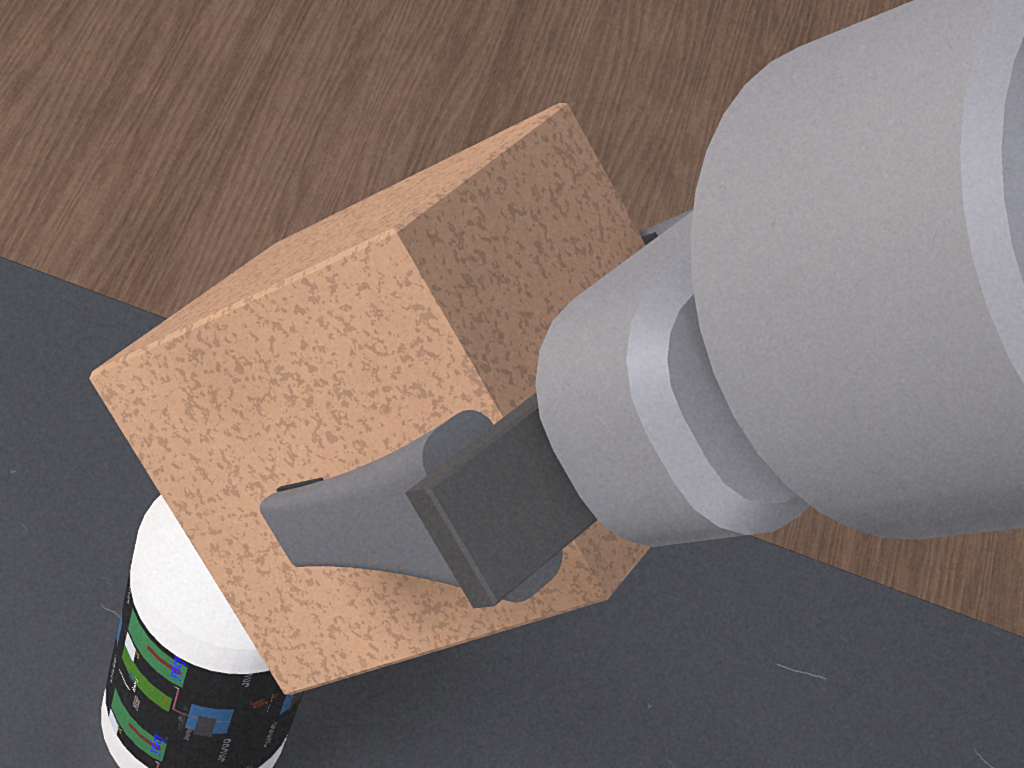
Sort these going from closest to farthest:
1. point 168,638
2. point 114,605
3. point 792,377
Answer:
point 792,377 < point 168,638 < point 114,605

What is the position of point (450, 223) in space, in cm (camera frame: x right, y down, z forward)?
(-1.0, -2.5, 33.1)

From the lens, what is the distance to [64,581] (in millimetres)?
709

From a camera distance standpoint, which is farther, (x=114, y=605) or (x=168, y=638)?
(x=114, y=605)

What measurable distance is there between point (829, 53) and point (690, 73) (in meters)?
1.91

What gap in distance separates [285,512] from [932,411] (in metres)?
0.12

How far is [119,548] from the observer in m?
0.72

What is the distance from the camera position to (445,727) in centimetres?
71.3

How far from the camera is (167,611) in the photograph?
1.944ft

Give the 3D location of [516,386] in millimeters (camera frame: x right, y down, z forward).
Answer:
(1, 0, 331)

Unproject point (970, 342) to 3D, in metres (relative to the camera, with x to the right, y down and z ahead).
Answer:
(0.049, -0.004, 0.224)

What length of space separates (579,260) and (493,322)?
0.03 metres

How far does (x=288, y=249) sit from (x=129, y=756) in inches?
12.88

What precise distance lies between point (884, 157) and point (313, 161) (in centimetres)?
173.4

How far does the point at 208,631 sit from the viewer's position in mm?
591

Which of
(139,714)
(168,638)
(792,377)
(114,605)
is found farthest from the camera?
(114,605)

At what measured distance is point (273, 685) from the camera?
24.36 inches

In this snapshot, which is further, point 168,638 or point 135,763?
point 135,763

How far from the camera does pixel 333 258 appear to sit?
0.33 metres

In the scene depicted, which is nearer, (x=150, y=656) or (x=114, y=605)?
(x=150, y=656)

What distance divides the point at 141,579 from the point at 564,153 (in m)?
0.28

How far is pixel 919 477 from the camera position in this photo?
24.5 cm

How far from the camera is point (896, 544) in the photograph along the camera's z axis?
6.074ft
